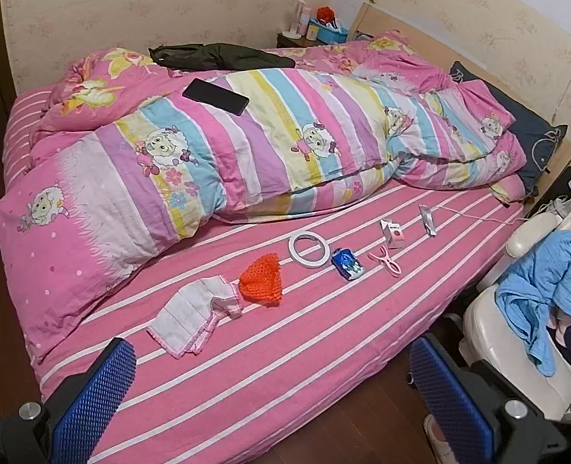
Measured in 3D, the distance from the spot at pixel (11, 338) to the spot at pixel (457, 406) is 141.8 centimeters.
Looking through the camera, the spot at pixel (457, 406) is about 7.9 centimeters away.
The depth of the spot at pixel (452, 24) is 141.0 centimeters.
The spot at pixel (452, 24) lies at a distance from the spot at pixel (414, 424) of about 196.3 centimeters.
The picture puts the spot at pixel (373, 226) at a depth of 92.5 centimeters.
